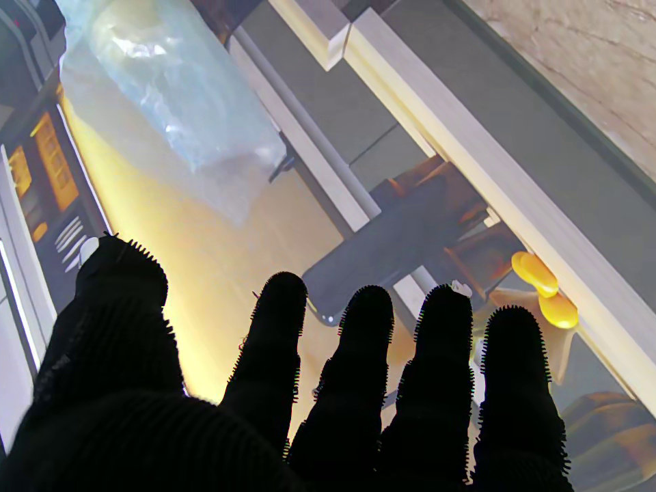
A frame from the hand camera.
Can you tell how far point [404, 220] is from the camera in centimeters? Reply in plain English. The range from the camera to point [404, 220] is 47.3 centimetres.
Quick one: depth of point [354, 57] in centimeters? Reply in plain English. Along the camera's viewing axis, point [354, 57] is 52.9 centimetres out.
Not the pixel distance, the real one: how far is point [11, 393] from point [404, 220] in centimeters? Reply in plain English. In the real scene, point [11, 393] and point [404, 220] are separated by 92.2 centimetres, point to point.
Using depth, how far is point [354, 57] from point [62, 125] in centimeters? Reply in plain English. Measured point to point, point [354, 57] and point [62, 125] are 68.0 centimetres apart.
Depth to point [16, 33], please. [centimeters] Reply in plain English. The depth of point [16, 33] is 93.8 centimetres.
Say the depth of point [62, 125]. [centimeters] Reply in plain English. From the lens, point [62, 125] is about 81.6 centimetres away.
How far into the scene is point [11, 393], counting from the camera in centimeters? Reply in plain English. The depth at point [11, 393] is 79.3 centimetres.
